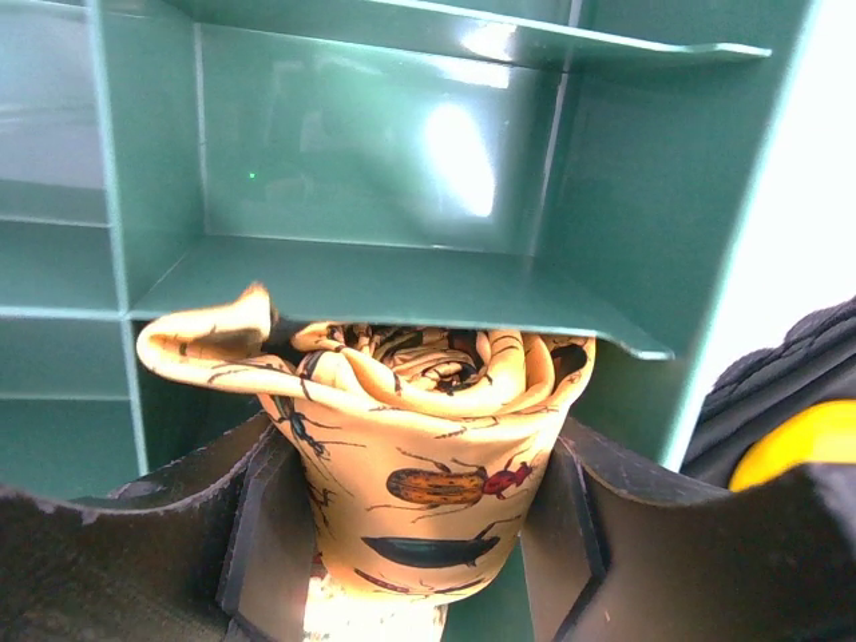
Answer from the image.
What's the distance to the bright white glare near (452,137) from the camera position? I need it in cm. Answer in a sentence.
From where the picture was taken, the bright white glare near (452,137) is about 16.2cm away.
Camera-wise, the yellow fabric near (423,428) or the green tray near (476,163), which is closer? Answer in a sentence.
Comparing the yellow fabric near (423,428) and the green tray near (476,163), the smaller distance from the camera belongs to the yellow fabric.
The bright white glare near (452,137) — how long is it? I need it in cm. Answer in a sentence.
At full length, the bright white glare near (452,137) measures close to 3.7cm.
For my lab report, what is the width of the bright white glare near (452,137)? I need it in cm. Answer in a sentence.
Edge to edge, the bright white glare near (452,137) spans 1.6cm.
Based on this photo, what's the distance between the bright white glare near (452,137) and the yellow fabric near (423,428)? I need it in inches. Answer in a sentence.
The vector from the bright white glare near (452,137) to the yellow fabric near (423,428) has a length of 4.4in.
